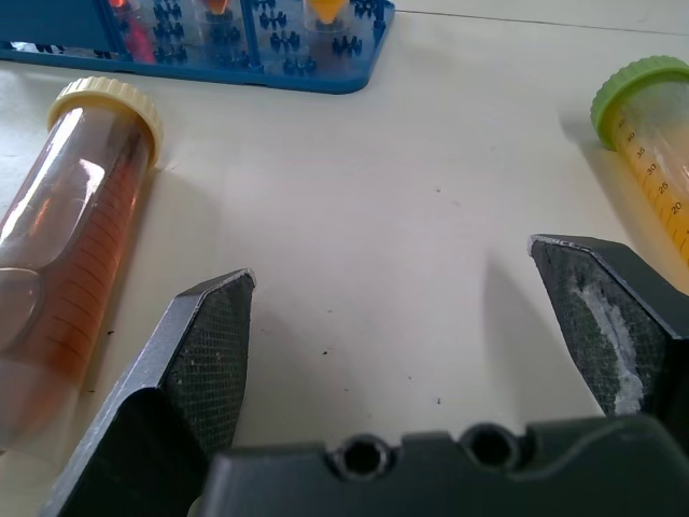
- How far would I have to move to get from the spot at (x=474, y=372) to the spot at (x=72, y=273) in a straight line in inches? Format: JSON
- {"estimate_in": 3.9}
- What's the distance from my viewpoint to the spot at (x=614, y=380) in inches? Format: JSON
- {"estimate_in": 2.8}
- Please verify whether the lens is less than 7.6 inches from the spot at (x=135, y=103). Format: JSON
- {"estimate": true}
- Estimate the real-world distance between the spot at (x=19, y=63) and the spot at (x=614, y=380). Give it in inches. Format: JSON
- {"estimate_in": 11.0}
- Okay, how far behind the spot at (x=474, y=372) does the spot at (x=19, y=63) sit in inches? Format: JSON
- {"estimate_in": 4.3}
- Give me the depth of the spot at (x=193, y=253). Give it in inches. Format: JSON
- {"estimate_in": 5.1}
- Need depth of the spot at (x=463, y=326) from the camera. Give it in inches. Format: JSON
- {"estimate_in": 4.4}
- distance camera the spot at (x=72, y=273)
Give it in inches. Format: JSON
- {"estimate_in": 4.0}
